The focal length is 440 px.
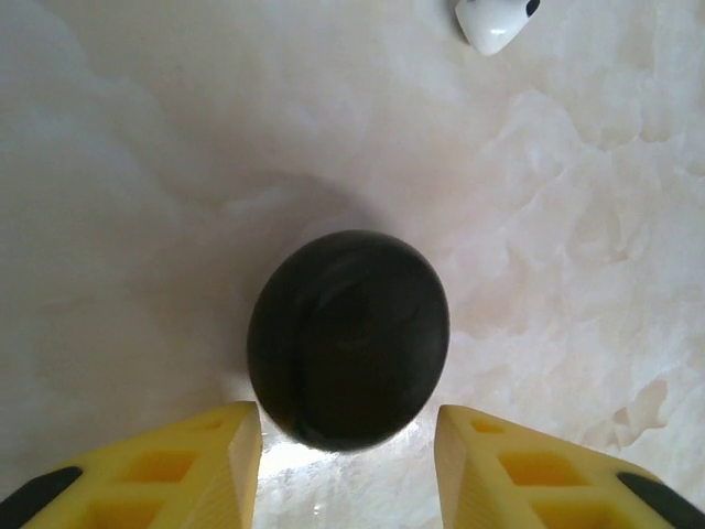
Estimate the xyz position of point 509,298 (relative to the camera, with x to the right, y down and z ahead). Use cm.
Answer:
(5.2, 0.9, 13.7)

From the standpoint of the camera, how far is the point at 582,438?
0.17m

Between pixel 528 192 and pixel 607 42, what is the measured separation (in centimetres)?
5.8

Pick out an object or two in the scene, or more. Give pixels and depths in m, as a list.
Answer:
- black round puck (348, 339): 0.085 m
- white earbud (491, 22): 0.105 m

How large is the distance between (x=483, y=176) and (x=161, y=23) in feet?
0.29

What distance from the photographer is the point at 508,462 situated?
69 mm

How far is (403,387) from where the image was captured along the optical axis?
0.09 meters

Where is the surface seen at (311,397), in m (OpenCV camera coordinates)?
(-0.007, 0.025, 0.083)

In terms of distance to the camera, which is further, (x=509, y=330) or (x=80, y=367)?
(x=509, y=330)

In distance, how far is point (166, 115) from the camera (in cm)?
8.4

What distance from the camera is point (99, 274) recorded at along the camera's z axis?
0.273 ft

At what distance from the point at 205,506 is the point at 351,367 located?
0.118 ft

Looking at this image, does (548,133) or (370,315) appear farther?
(548,133)

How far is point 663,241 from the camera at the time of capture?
17.4 centimetres

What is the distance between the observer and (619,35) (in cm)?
14.1

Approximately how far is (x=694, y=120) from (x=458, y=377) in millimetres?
143

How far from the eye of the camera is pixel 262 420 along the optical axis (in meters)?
0.10

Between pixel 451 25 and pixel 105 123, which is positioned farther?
pixel 451 25
